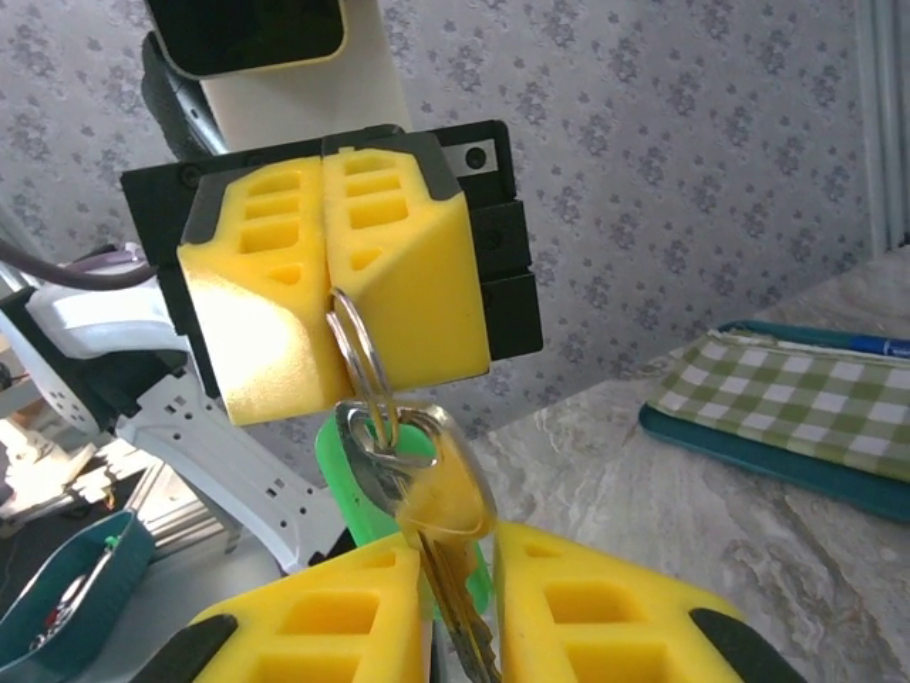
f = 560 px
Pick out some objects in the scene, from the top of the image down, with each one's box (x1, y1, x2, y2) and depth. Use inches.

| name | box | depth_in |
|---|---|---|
| teal tray | [638, 320, 910, 522] | 17.8 |
| green checkered pencil case | [648, 330, 910, 482] | 20.9 |
| blue pen | [849, 336, 910, 360] | 22.5 |
| teal plastic basket | [0, 511, 154, 683] | 26.6 |

